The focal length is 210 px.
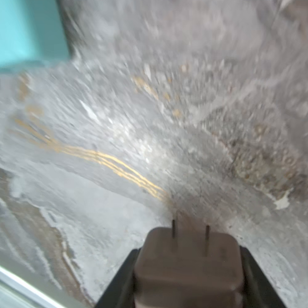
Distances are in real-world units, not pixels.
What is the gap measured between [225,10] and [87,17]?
0.209 ft

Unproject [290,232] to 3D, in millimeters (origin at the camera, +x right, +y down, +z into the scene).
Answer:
(73, 39, 100)

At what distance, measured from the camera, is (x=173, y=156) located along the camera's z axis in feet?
0.354

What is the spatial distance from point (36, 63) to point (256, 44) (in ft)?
0.322

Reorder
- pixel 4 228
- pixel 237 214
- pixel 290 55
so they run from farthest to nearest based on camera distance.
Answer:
pixel 4 228 > pixel 237 214 > pixel 290 55

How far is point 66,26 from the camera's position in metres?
0.106

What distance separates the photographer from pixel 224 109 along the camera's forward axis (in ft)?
0.305

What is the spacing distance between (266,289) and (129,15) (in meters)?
0.116

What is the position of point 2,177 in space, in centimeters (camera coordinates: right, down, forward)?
(-9.0, 1.3, 14.7)

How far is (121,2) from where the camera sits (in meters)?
0.094

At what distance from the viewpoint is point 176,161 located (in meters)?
0.108

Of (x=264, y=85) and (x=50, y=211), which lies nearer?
(x=264, y=85)

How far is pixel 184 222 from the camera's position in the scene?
11.8cm

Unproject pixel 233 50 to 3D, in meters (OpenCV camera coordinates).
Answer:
(0.035, -0.043, 0.085)

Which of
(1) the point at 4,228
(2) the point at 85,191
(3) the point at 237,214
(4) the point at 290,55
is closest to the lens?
(4) the point at 290,55

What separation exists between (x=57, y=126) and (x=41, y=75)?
2.5 centimetres

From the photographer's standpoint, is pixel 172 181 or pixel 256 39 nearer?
pixel 256 39

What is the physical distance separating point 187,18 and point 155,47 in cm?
1.8

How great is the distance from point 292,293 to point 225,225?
5.5 cm

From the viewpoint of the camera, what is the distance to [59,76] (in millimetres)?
115

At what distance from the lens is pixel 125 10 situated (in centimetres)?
9.5

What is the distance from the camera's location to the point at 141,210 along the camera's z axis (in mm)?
124

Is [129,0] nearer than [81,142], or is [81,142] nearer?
[129,0]
